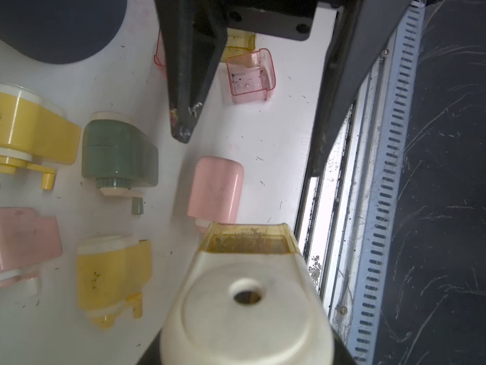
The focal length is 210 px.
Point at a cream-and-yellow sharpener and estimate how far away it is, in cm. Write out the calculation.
Pixel: (27, 128)
Edge pixels: (13, 173), (42, 97)
Span in the image = sqrt((42 - 13)**2 + (173 - 97)**2) = 81 px
Physical span ~ 8.3 cm
Depth = focal length * physical span / span in the image = 210 * 8.3 / 81 = 21.5 cm
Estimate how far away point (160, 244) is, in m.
0.29
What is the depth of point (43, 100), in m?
0.24
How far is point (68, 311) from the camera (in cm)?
27.7
